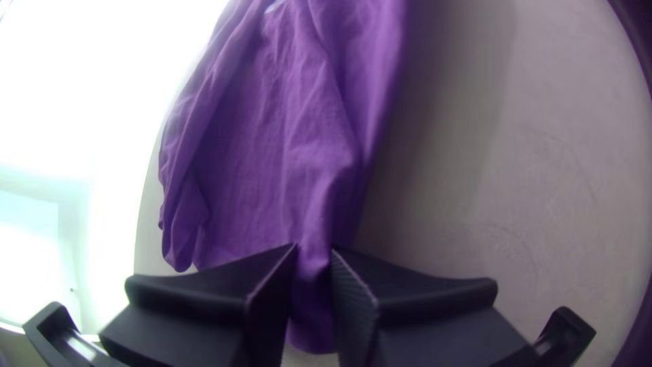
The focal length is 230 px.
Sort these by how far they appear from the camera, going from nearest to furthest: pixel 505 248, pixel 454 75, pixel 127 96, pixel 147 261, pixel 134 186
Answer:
pixel 505 248
pixel 454 75
pixel 147 261
pixel 127 96
pixel 134 186

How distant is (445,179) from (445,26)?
10.5cm

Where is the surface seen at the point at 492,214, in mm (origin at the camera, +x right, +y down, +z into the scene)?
(87, 13, 86)

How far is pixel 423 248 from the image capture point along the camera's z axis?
10.5cm

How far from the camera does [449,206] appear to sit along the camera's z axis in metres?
0.101

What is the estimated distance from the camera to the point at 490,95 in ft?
0.300

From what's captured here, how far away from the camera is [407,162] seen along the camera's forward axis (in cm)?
11.7

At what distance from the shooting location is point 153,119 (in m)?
0.481

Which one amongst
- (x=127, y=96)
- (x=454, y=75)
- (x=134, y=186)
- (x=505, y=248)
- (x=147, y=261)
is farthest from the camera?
(x=134, y=186)

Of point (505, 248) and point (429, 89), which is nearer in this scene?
point (505, 248)

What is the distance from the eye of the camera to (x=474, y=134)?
0.317 feet

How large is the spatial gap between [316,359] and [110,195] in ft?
1.998

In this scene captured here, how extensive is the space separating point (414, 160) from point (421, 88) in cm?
4.4

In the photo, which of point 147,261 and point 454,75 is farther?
point 147,261

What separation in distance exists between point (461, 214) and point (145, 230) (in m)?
0.476

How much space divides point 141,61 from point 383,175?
24.18 inches

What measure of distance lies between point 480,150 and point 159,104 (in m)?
0.635

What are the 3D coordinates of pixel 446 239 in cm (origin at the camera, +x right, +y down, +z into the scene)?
(6.7, 2.5, 9.8)

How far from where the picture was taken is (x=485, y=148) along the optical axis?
0.092 m

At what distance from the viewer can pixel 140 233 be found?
39.0cm

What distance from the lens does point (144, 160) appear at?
0.492m

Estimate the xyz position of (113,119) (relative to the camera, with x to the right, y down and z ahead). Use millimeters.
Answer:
(-474, -164, 400)
